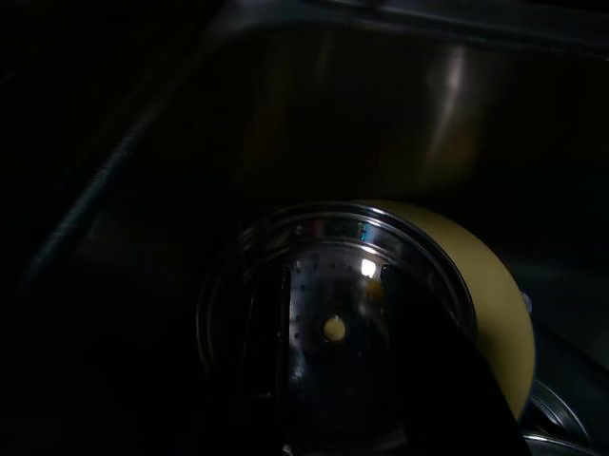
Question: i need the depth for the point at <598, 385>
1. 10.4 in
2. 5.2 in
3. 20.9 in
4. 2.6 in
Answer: 1

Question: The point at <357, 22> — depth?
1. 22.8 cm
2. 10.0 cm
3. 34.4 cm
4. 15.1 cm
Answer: 1

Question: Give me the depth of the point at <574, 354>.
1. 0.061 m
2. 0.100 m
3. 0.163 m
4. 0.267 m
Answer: 4

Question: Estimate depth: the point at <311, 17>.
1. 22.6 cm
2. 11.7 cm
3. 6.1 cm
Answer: 1

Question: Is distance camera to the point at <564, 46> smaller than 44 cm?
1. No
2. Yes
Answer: 2

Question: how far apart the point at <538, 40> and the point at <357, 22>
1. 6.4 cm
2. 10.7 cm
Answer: 2

